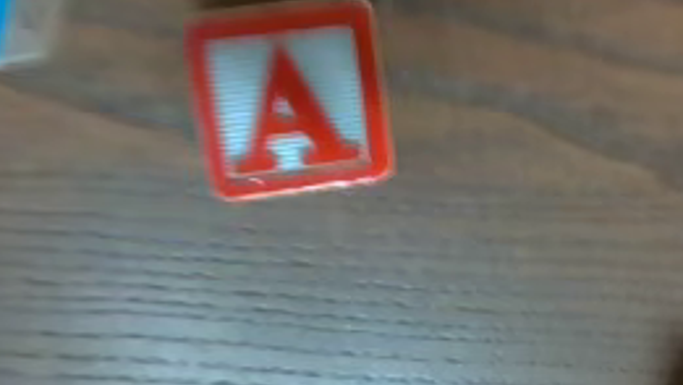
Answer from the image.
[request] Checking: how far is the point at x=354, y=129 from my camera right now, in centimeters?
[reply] 13.8 cm.
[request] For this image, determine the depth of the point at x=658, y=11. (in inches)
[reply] 6.5 in.
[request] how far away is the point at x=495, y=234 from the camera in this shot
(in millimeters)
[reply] 174 mm.
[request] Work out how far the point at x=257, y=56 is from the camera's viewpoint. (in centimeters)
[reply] 13.6 cm.
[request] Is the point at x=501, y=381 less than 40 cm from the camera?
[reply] Yes.
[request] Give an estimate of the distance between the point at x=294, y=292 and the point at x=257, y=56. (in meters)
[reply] 0.057 m.
